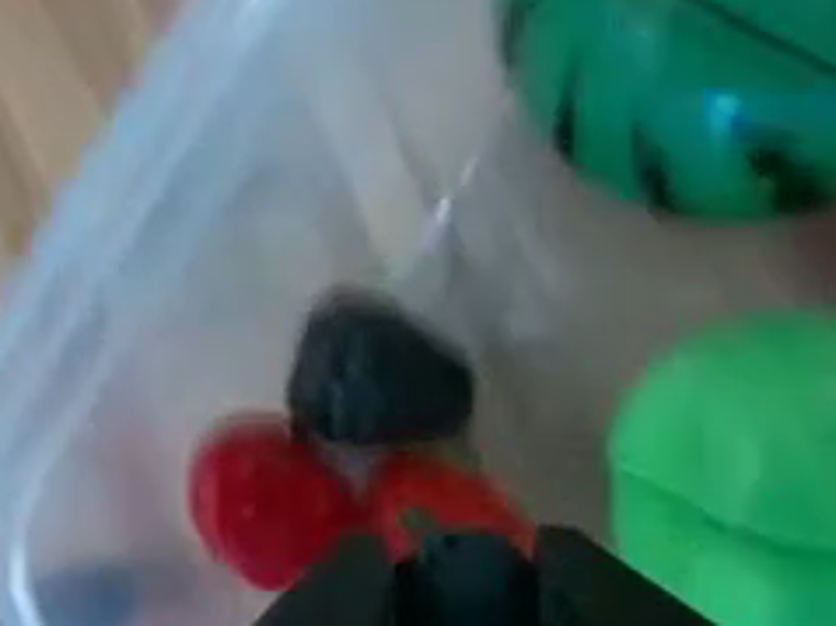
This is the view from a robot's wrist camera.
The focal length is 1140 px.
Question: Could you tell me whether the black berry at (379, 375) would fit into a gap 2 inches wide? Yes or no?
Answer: Yes.

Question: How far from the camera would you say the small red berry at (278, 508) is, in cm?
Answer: The camera is 16.8 centimetres from the small red berry at (278, 508).

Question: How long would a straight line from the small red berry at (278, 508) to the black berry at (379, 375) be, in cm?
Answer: Roughly 2.5 centimetres.

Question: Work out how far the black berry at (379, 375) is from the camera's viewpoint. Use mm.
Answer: The black berry at (379, 375) sits about 165 millimetres away.

